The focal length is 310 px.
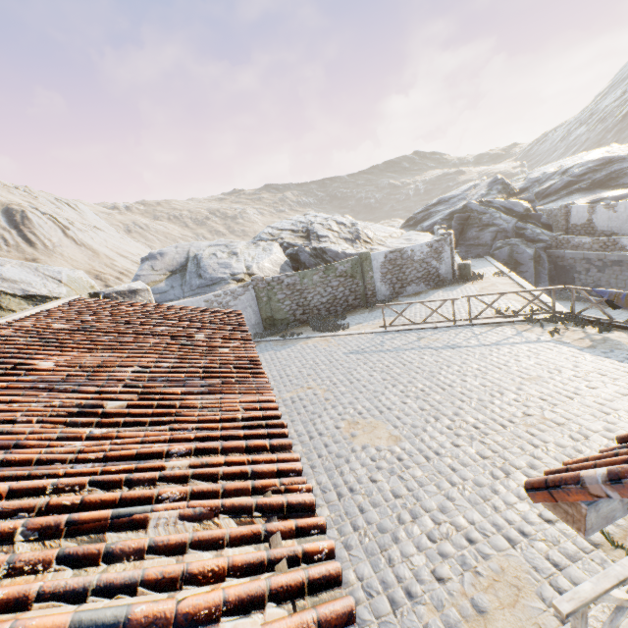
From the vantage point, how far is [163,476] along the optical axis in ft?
7.72

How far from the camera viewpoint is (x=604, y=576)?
3.11 meters

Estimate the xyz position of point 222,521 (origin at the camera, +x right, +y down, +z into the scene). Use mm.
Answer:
(-616, 1393, 2107)

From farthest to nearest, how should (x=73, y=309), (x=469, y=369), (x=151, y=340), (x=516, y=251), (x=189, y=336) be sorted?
1. (x=516, y=251)
2. (x=469, y=369)
3. (x=73, y=309)
4. (x=189, y=336)
5. (x=151, y=340)

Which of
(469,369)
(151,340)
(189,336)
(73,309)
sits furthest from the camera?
(469,369)

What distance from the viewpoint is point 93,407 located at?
3209mm

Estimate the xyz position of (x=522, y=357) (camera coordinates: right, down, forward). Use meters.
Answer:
(6.46, 1.35, 9.73)

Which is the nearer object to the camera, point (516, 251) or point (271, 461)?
point (271, 461)

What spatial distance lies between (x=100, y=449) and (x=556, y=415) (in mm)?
8561

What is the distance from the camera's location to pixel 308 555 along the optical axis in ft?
6.38

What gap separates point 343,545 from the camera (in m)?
5.16

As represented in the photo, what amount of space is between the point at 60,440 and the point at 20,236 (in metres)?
41.5

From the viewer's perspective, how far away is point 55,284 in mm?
13734

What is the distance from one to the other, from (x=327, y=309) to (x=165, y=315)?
11590 mm

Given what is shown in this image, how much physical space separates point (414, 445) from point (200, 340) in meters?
5.14

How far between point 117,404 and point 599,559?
647 centimetres

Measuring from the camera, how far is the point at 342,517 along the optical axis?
5.65 metres

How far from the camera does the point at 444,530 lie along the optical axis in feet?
16.6

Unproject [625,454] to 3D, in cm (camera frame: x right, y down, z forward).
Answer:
(191, 86, 192)

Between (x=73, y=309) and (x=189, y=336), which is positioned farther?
(x=73, y=309)

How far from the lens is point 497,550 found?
4625mm

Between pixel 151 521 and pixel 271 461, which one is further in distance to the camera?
pixel 271 461

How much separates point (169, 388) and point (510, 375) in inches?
354
